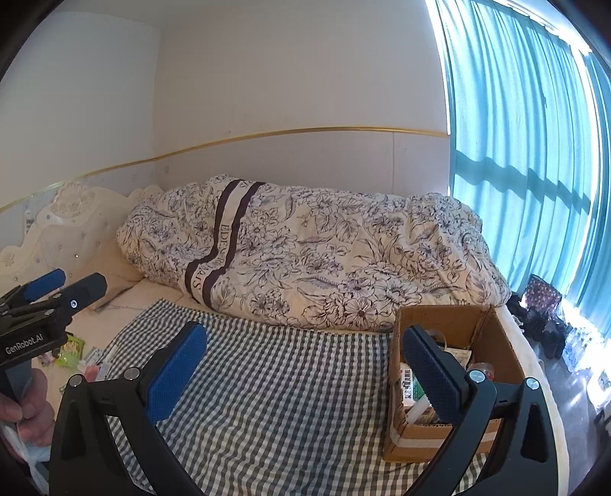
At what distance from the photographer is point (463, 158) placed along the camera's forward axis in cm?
106.7

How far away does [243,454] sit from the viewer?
0.975 ft

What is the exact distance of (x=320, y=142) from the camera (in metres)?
1.194

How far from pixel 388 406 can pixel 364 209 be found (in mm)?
654

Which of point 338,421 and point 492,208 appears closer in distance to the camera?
point 338,421

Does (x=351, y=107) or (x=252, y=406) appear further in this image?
(x=351, y=107)

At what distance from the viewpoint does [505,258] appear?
1197 millimetres

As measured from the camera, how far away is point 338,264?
733mm

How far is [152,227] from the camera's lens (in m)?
0.878

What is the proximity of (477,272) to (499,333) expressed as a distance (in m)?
0.261

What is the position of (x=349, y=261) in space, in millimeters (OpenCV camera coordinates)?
(141, 16, 739)

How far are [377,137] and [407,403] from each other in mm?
1207

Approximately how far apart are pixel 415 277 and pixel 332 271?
9.72 inches

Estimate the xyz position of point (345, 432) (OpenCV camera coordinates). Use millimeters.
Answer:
(73, 321, 338)

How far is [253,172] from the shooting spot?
4.446 ft

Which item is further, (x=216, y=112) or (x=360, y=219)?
(x=216, y=112)

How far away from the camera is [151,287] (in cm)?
86.9
